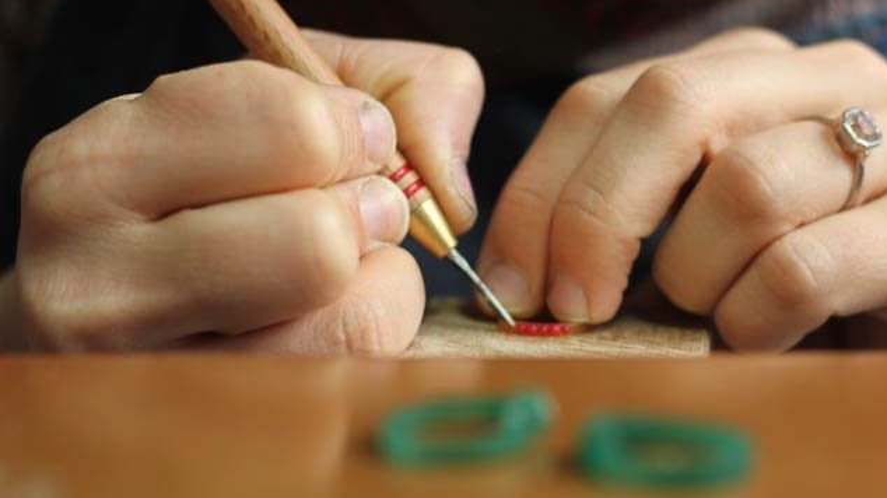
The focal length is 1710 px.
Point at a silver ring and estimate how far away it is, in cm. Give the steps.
Pixel: (855, 143)
Opposite edges: (852, 108), (855, 203)
Span in pixels = sqrt((855 - 852)^2 + (203 - 108)^2) = 95 px
True span: about 2.1 cm
Distance = focal length * true span / span in pixels = 1710 * 2.1 / 95 = 37.8 cm
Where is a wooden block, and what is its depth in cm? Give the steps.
Pixel: (591, 342)
Opposite edges: (417, 333), (708, 339)
Span in pixels = sqrt((708 - 417)^2 + (339 - 333)^2) = 291 px
True span: about 6.1 cm
Distance = focal length * true span / span in pixels = 1710 * 6.1 / 291 = 35.8 cm
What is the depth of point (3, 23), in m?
0.45
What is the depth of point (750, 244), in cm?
36.7
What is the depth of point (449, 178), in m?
0.37
